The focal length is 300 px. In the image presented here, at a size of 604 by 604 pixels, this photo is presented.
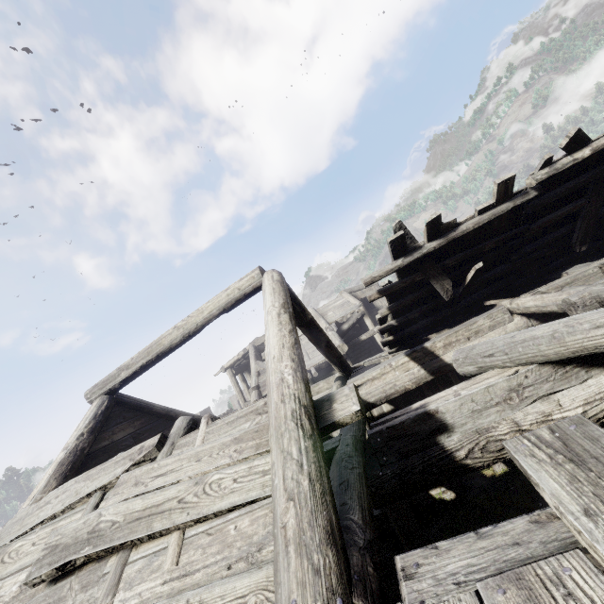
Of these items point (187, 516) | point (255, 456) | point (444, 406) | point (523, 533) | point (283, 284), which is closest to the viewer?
point (523, 533)

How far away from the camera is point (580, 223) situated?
23.9ft

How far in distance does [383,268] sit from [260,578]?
5.79 m

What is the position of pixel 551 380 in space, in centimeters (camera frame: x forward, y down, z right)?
(350, 91, 289)

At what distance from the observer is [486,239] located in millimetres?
7195

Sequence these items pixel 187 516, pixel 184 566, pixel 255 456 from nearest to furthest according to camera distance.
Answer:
pixel 184 566, pixel 187 516, pixel 255 456

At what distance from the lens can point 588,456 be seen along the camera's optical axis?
5.16 ft

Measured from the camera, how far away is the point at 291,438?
2.46 metres

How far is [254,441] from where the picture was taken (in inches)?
124

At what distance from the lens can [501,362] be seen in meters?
3.78

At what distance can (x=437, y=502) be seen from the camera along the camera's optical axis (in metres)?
9.80

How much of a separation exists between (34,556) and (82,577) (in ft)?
3.96

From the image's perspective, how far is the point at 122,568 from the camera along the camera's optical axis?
262cm

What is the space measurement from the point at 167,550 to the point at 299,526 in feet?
4.88

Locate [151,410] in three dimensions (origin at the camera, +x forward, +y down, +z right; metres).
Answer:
(7.70, 2.76, -3.84)

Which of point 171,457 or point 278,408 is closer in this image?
point 278,408

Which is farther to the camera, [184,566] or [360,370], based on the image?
[360,370]

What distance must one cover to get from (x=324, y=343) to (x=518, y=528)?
6412 millimetres

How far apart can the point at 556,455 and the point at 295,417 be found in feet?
5.79

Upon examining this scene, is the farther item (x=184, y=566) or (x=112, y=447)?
(x=112, y=447)

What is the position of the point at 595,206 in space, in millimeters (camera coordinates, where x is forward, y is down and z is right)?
(7066, -2241, 6879)

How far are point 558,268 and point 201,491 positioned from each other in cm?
1053

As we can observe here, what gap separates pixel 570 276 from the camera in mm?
7121
